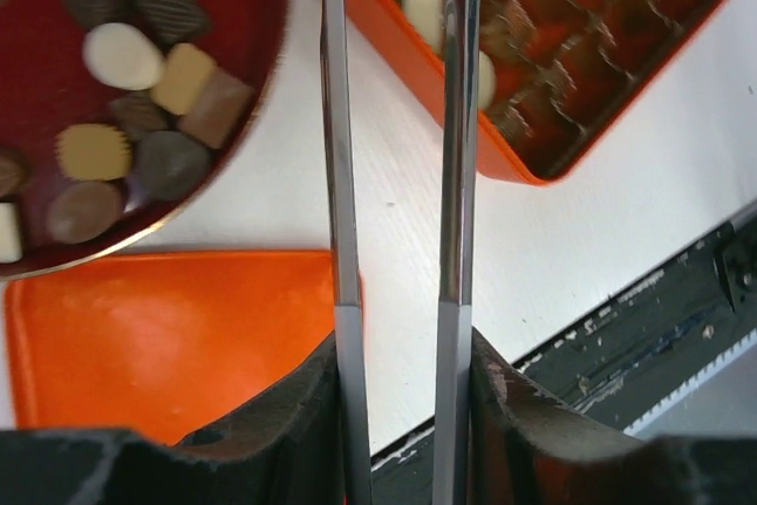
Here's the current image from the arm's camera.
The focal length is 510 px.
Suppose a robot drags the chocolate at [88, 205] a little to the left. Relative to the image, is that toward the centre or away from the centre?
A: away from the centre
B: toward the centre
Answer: A
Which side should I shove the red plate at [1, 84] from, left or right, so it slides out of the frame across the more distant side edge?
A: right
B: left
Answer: B
